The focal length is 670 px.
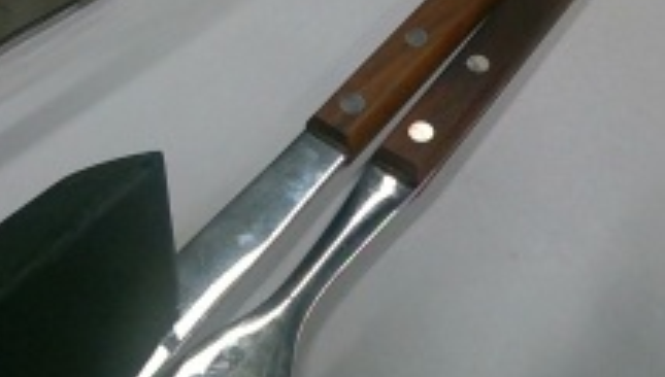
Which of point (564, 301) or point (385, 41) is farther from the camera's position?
point (385, 41)

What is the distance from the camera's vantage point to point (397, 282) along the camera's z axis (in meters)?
0.14

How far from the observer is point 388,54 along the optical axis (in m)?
0.16

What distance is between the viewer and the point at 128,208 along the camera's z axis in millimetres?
76

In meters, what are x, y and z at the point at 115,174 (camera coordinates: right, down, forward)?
(-0.023, -0.002, 0.078)

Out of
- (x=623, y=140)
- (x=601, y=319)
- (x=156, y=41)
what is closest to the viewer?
(x=601, y=319)

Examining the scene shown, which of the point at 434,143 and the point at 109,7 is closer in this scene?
the point at 434,143

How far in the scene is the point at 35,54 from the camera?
0.18 m

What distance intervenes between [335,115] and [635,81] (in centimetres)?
8.2

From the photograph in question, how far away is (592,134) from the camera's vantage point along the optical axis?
159mm

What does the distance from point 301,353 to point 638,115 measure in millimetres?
102

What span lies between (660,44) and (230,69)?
11.9cm

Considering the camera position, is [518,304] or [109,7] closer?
[518,304]

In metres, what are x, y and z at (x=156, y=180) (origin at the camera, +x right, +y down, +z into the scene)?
(-0.019, -0.001, 0.080)

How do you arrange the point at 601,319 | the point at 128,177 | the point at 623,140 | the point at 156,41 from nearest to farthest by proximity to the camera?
the point at 128,177, the point at 601,319, the point at 623,140, the point at 156,41

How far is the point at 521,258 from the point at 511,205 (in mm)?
13

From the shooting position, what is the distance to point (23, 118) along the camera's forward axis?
0.555ft

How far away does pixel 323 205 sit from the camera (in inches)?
5.89

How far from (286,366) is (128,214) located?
0.06 metres

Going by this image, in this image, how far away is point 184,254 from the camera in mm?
141

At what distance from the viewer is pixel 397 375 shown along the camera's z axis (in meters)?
0.13

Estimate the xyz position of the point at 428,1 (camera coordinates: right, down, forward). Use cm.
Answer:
(2.6, -5.0, 17.4)
